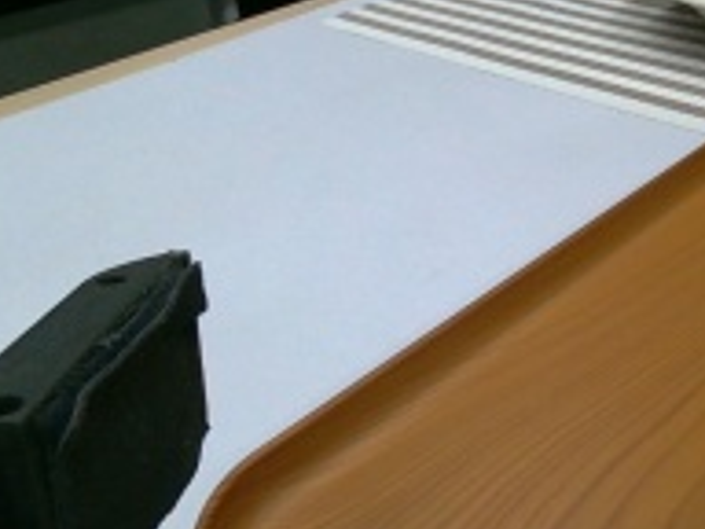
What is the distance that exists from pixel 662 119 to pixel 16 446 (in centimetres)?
35.7

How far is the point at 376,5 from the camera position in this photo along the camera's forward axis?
56.9cm

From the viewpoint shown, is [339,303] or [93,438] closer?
[93,438]

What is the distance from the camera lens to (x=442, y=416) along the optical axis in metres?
0.22

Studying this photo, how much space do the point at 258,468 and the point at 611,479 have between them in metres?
0.09

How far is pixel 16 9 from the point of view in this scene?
176.1 cm

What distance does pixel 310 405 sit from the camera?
0.775 ft

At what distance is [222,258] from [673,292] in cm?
16.7

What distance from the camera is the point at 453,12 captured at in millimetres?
540

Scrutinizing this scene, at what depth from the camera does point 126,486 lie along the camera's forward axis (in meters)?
0.08

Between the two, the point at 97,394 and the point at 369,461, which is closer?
the point at 97,394

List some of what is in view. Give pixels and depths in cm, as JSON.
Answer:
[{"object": "tray", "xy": [629, 461], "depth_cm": 19.5}, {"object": "white sheet", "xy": [42, 170], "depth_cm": 40.4}]

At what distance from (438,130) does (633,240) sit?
13.5 centimetres

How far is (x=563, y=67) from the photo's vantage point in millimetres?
436

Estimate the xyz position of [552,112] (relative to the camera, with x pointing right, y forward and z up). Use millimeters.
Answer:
(100, 389, 76)

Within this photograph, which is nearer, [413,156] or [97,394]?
[97,394]

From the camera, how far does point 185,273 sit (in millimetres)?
97

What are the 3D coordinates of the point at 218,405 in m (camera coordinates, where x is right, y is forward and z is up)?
(-0.039, 0.243, -0.042)
